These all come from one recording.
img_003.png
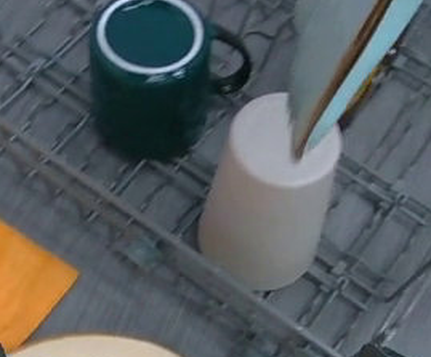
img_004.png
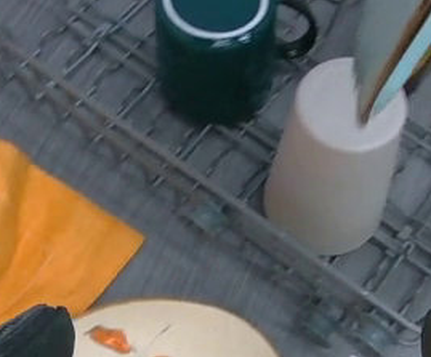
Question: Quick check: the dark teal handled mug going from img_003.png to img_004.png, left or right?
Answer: right

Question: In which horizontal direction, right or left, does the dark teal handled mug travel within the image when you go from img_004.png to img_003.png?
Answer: left

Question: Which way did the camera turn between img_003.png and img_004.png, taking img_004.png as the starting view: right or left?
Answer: right

